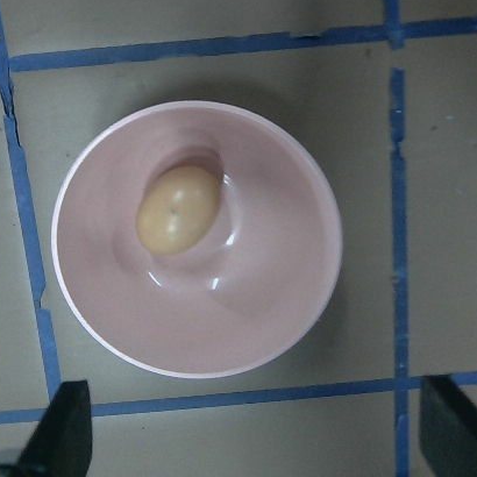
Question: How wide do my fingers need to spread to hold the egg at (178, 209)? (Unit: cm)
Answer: approx. 4.2 centimeters

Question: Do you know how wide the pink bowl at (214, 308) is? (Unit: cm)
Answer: approx. 14.6 centimeters

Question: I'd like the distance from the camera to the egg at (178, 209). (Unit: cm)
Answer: approx. 31.0 centimeters

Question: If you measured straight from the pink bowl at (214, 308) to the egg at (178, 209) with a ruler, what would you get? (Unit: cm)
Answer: approx. 6.6 centimeters

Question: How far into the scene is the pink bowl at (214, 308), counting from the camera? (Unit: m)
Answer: approx. 0.326 meters

